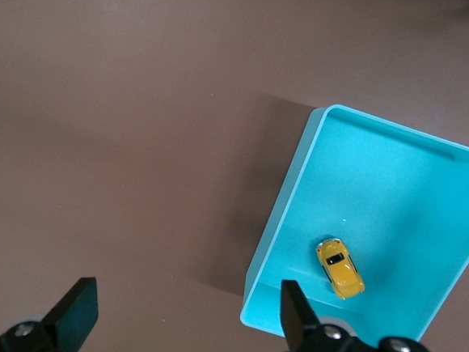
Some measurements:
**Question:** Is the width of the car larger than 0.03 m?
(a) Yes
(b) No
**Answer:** (a) Yes

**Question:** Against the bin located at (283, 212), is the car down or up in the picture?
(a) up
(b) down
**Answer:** (b) down

